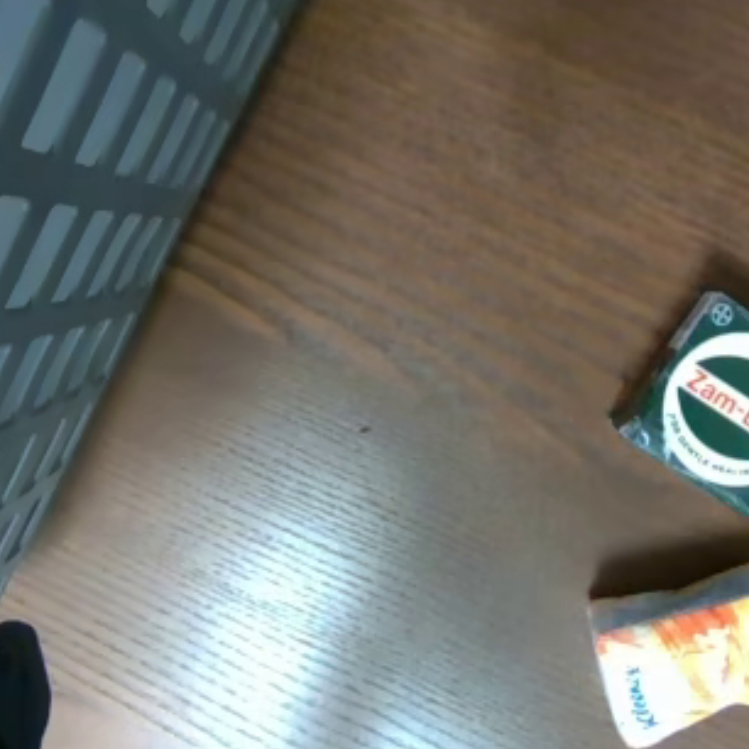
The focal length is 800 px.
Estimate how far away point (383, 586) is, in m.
0.33
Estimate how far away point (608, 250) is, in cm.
30.9
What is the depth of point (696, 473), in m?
0.29
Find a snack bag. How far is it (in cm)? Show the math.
Pixel: (696, 644)
Edges: (685, 591), (714, 710)
Size in pixels = √((714 - 685)² + (710 - 591)²) = 122 px
True size ≈ 4.4 cm
Depth = focal length · true size / size in pixels = 800 · 4.4 / 122 = 28.9 cm
